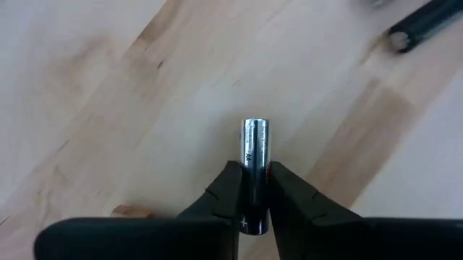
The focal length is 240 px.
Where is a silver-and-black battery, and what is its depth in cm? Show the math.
Location: (255, 136)
Endpoints: (255, 118), (255, 235)
Apparent size = 235 - 118 = 117 px
Real size ≈ 4.7 cm
Depth = focal length * real size / apparent size = 240 * 4.7 / 117 = 9.6 cm
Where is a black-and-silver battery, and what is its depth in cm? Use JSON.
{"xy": [431, 18], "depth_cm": 10.1}
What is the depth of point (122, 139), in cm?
11.1
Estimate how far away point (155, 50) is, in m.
0.112
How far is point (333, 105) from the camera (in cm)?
11.2
